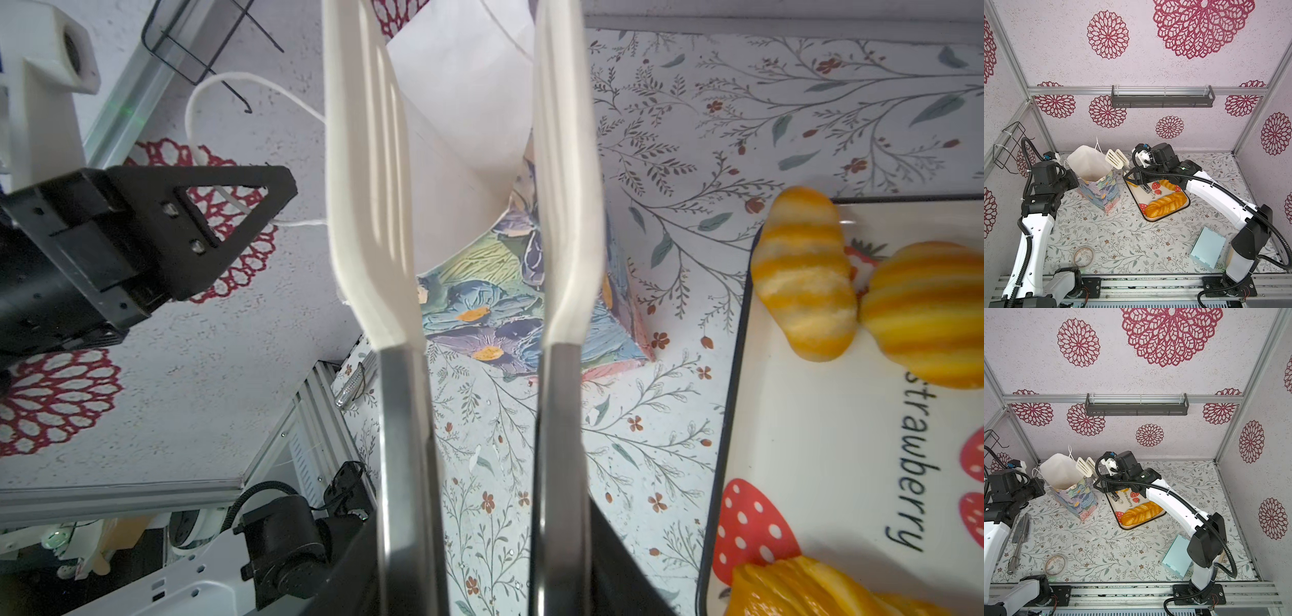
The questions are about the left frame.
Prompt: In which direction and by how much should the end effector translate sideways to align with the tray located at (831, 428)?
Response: 25.7 centimeters to the right

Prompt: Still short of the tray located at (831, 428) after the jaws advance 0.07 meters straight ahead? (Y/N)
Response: Y

